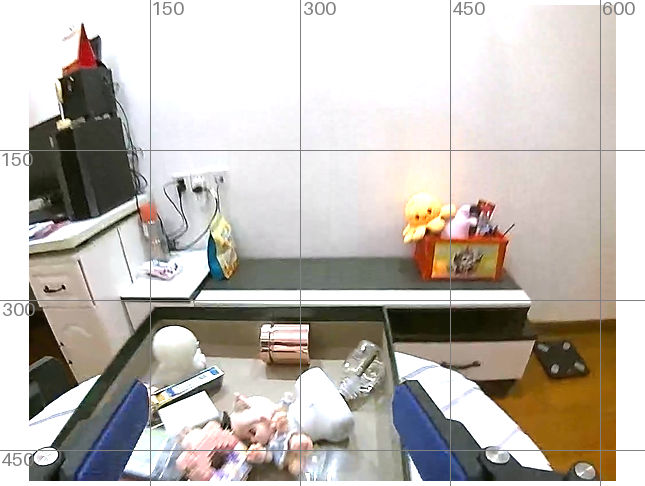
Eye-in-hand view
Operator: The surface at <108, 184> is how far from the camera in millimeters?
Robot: 1119 mm
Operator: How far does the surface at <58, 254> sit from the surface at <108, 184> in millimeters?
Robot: 345 mm
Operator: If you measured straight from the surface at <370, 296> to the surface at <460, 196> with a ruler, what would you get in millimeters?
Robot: 552 mm
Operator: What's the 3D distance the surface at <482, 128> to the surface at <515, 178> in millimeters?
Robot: 231 mm
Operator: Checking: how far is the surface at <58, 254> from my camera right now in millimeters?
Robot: 885 mm
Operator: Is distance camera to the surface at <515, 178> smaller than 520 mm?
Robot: No
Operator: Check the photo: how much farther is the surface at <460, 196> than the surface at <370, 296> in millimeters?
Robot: 184 mm
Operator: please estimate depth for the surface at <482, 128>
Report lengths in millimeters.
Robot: 1187 mm
